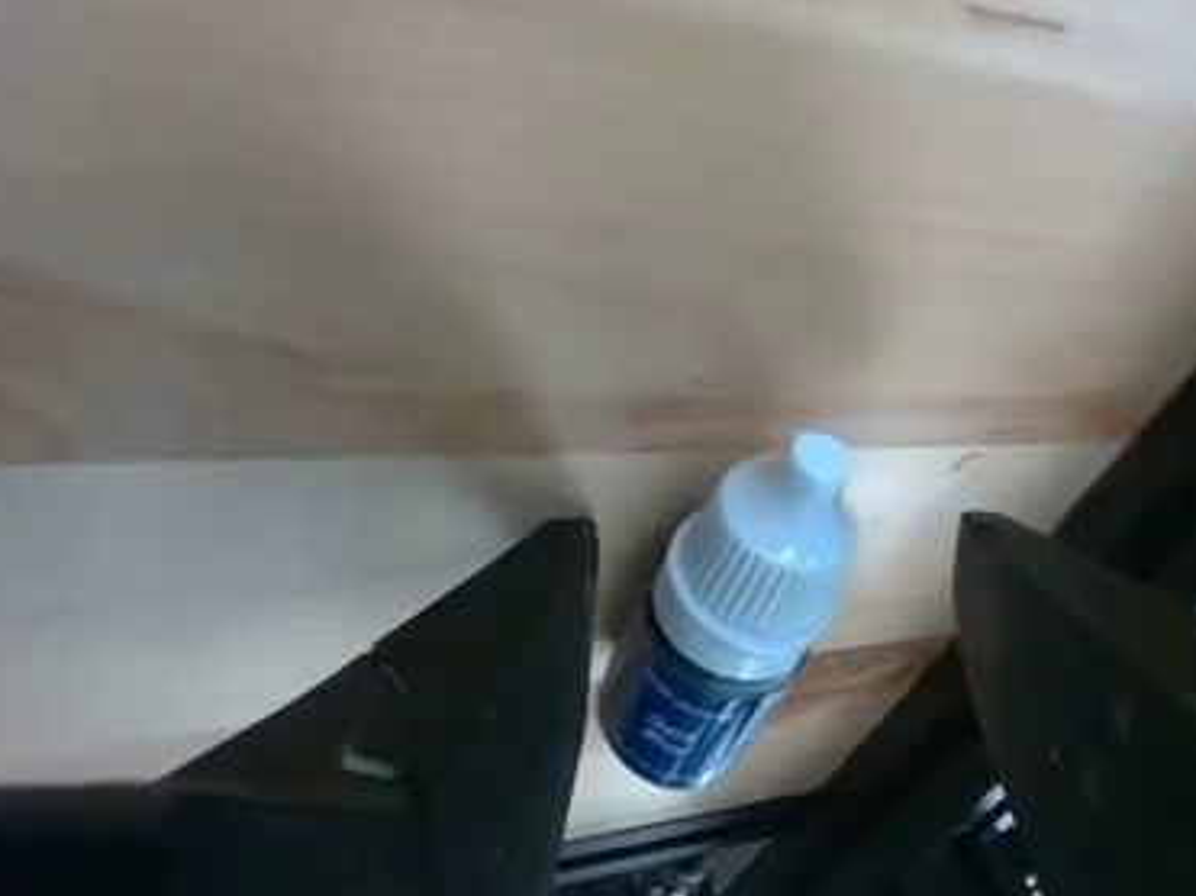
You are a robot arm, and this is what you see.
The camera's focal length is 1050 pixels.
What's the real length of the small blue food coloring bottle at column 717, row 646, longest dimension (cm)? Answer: 4.4 cm
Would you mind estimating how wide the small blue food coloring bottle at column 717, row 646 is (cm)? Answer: 1.8 cm
